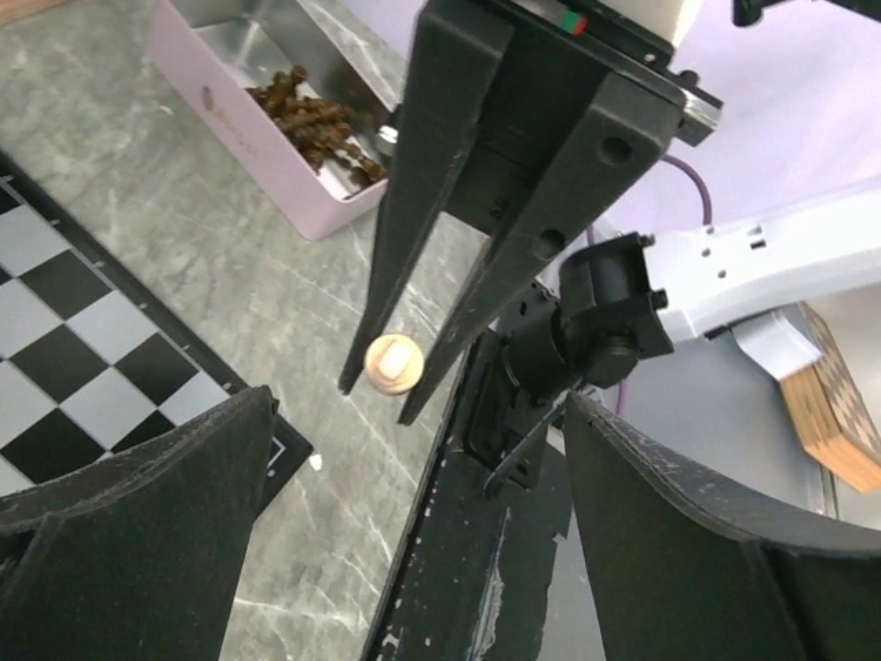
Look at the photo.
Operator: Camera-relative depth: does the black-and-silver checked board seen at (36, 368) move closer or farther to get to the small light-tan wooden chessman seen at (393, 364)?
Robot: closer
Operator: The black-and-silver checked board seen at (36, 368) doesn't move. Which way, right or left, does the small light-tan wooden chessman seen at (393, 364) need to travel in the image to reach it?
Robot: left
Operator: Does the small light-tan wooden chessman seen at (393, 364) measure narrower than 31 mm?
Robot: yes
